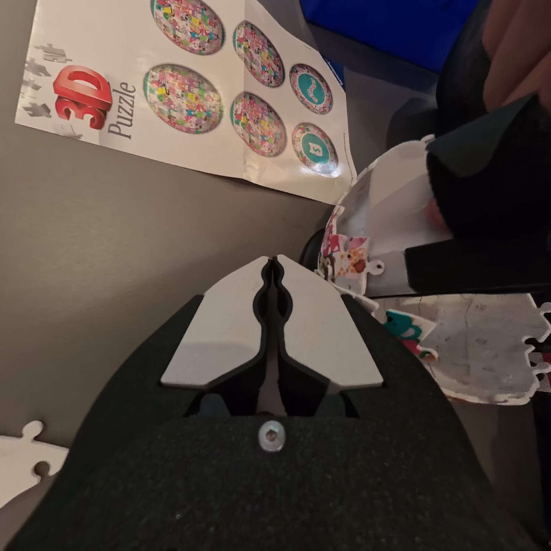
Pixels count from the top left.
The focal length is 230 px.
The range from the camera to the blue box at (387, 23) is 23 centimetres.
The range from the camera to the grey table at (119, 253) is 12 centimetres.
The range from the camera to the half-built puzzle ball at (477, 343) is 14 centimetres.
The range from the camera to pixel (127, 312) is 11 centimetres.
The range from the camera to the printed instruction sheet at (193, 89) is 15 centimetres.
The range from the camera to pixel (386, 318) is 9 centimetres.
